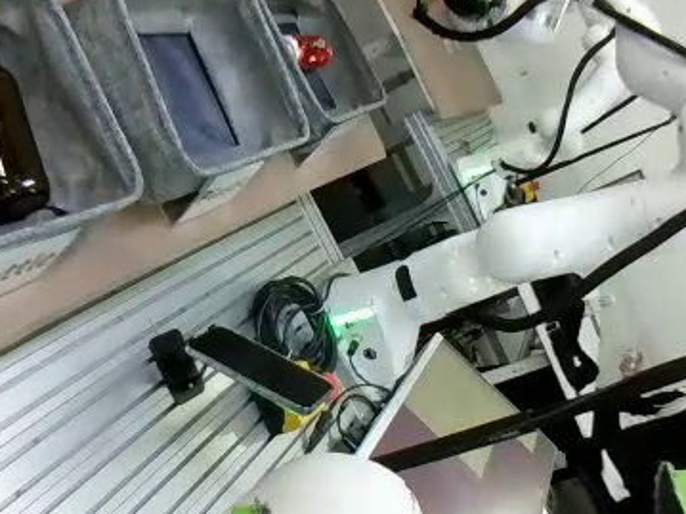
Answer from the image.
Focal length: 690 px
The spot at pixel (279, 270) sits 1.095 m from the camera.
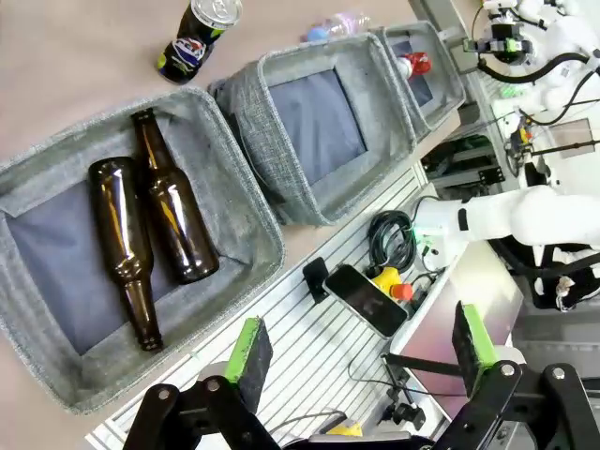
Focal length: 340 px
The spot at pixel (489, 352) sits 0.098 m from the camera.
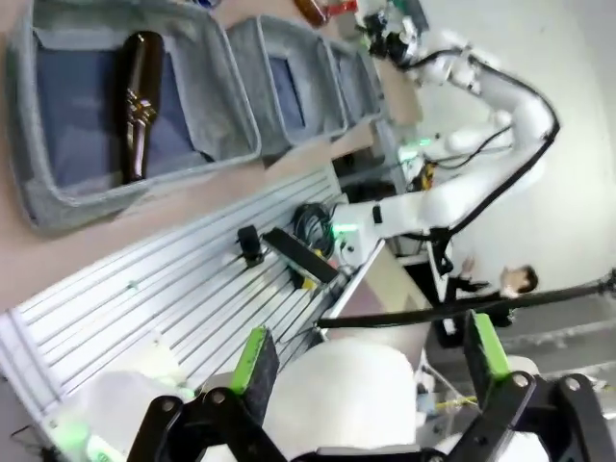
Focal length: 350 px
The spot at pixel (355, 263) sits 1.045 m from the camera.
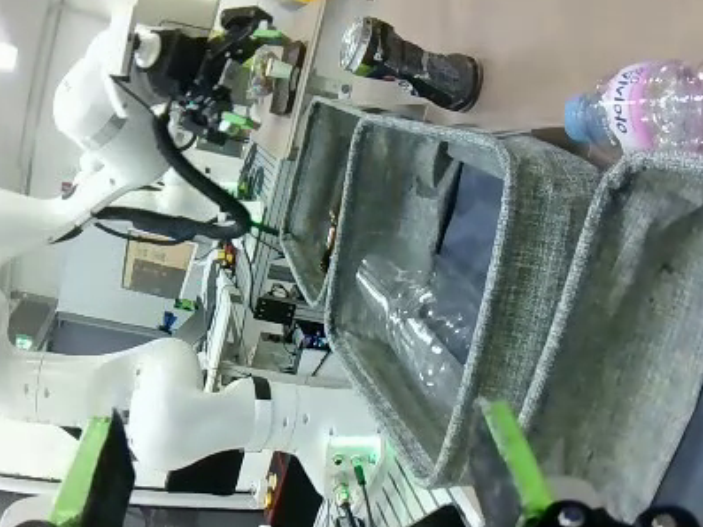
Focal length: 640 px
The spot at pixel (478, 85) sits 0.599 m from the camera.
